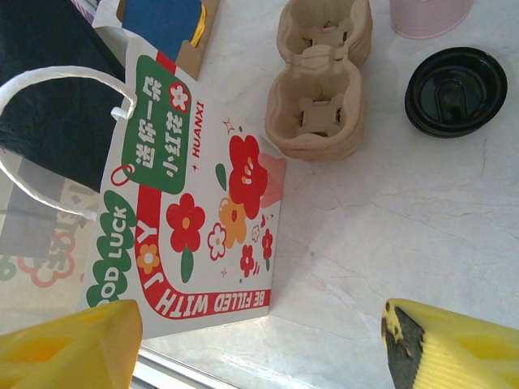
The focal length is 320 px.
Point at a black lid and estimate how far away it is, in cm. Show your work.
Position in the image: (458, 87)
Edges: (430, 57), (479, 127)
Size in the image = √((479 − 430)² + (127 − 57)²) = 85 px
Real size ≈ 8.9 cm
Depth = focal length × real size ÷ size in the image = 320 × 8.9 ÷ 85 = 33.5 cm
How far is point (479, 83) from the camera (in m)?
0.34
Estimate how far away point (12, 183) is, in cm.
25.4
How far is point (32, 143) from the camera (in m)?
0.23
